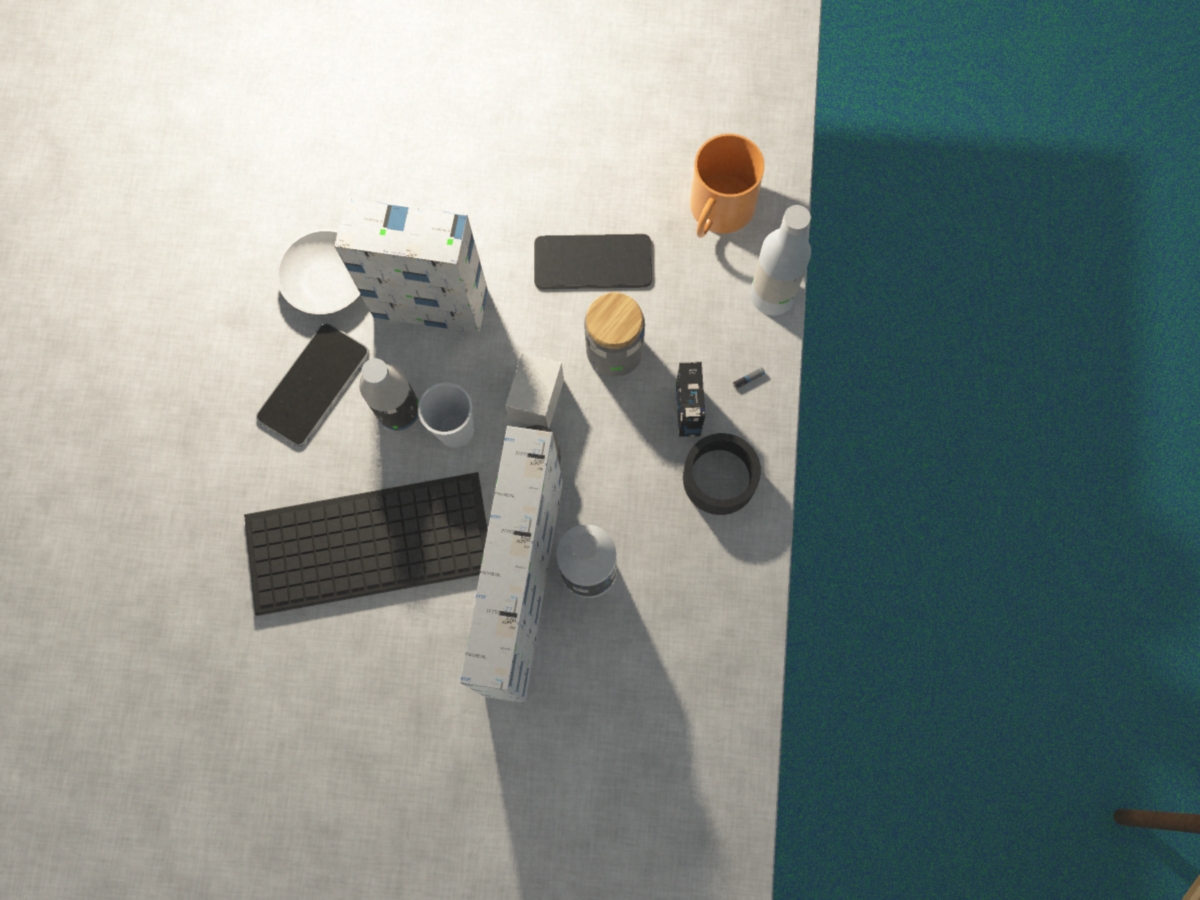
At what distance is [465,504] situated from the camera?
1514 mm

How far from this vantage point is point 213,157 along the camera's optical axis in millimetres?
1667

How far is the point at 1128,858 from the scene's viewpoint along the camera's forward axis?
2.019 metres

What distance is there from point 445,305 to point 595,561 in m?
0.391

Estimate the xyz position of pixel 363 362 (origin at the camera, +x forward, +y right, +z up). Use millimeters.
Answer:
(1580, -312, 115)

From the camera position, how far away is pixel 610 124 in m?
1.670

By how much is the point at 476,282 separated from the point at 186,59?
587 mm

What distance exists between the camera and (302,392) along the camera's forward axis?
5.138 feet

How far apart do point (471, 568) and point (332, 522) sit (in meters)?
0.186

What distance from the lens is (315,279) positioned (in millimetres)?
1612

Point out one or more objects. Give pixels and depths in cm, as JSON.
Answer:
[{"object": "bowl", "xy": [315, 274], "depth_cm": 161.4}, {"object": "box", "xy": [534, 390], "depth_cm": 150.1}]

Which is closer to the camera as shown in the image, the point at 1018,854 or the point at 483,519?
the point at 483,519

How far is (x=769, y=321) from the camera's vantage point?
5.216 feet

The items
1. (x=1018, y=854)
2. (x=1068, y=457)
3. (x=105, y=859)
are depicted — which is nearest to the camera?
(x=105, y=859)

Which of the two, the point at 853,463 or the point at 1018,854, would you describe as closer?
the point at 1018,854

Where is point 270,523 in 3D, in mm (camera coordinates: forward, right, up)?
(1512, -416, -93)

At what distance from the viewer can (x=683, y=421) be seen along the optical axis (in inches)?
58.30

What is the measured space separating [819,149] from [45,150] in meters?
1.408
